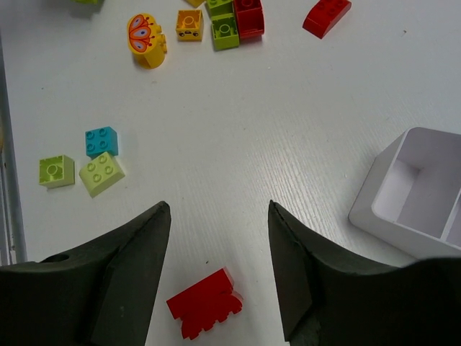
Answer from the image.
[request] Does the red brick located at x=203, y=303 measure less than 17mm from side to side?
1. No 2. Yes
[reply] 1
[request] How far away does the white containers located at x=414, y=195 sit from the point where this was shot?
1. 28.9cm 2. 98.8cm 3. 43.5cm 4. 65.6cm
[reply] 1
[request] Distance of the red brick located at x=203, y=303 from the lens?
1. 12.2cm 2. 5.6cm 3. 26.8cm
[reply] 3
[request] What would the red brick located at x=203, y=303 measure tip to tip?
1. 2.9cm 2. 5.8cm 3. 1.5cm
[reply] 2
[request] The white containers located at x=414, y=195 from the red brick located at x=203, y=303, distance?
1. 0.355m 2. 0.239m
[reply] 2
